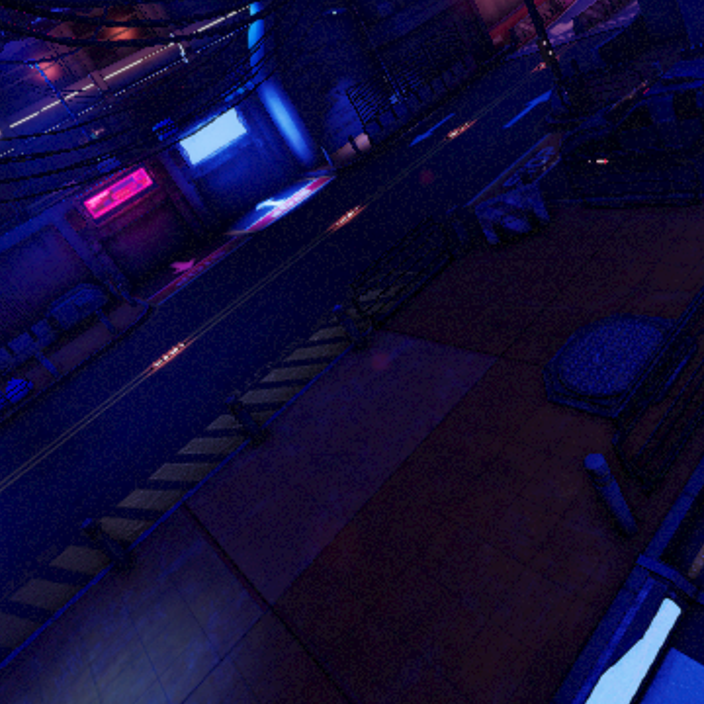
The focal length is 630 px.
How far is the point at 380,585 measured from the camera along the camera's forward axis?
818 cm

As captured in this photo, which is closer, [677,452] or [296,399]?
[677,452]

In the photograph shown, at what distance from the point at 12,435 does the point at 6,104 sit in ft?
62.2

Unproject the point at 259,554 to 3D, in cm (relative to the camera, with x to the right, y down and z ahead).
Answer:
(-129, 286, 989)

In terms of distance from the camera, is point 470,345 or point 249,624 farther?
point 470,345

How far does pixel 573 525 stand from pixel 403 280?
8884 millimetres

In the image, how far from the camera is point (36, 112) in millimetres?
30653

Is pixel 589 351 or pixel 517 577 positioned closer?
pixel 517 577

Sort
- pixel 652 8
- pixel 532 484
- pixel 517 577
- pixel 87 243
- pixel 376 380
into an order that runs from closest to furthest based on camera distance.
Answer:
pixel 517 577 → pixel 532 484 → pixel 376 380 → pixel 652 8 → pixel 87 243

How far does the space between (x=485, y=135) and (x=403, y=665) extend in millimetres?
18500

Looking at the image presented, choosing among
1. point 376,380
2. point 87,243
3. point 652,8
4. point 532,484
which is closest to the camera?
point 532,484

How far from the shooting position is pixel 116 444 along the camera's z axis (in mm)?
16327

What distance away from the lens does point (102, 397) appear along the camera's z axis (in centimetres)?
1962

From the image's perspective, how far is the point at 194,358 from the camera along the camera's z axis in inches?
721

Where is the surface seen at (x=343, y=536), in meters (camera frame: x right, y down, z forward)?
(-0.06, 2.46, 9.19)

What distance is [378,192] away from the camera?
73.5ft

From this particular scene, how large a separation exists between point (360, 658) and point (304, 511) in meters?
2.83

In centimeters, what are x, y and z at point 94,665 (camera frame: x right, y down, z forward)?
(-353, 428, 997)

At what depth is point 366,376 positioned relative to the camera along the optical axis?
40.1 ft

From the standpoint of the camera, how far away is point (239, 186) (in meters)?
32.0

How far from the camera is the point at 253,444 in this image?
12455 mm

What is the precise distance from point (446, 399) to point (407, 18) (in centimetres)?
2509

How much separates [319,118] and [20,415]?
18.7 m
